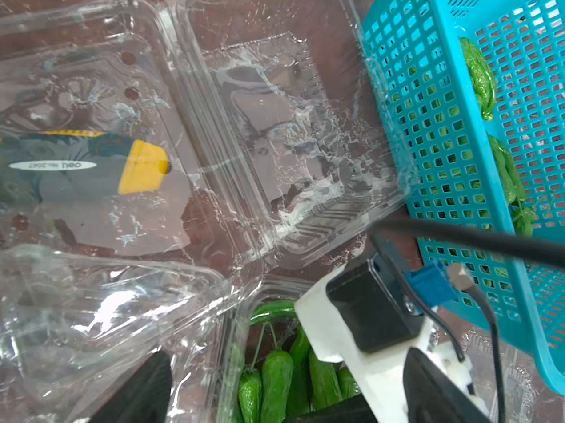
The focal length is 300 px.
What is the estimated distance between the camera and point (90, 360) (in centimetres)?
17.9

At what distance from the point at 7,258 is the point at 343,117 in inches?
10.30

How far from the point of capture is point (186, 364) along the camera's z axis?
0.202m

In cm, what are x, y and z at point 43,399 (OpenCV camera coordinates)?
(-12.9, 9.5, 16.9)

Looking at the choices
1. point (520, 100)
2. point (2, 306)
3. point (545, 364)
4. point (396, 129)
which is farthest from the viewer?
point (520, 100)

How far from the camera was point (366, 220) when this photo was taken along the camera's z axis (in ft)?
0.923

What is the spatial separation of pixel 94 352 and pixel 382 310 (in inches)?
6.50

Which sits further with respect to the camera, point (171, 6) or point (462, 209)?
point (462, 209)

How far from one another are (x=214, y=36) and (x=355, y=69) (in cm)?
14.2

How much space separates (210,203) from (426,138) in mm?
188

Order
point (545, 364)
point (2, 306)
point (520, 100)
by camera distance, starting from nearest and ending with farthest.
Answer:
1. point (2, 306)
2. point (545, 364)
3. point (520, 100)

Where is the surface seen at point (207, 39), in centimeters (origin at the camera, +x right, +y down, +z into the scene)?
(-5.9, -12.8, 22.8)

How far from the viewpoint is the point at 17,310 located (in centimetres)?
16.7

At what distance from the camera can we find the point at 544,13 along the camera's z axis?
31.7cm

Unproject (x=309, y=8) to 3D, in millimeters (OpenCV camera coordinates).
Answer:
(26, -183, 275)

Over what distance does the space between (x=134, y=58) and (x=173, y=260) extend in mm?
134

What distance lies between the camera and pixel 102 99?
0.193 metres

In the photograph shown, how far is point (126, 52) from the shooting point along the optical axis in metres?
0.202

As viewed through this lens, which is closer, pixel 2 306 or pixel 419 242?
pixel 2 306

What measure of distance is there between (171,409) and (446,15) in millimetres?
308

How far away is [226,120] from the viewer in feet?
0.751

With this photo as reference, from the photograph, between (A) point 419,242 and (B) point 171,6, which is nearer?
(B) point 171,6

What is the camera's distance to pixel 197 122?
219 mm
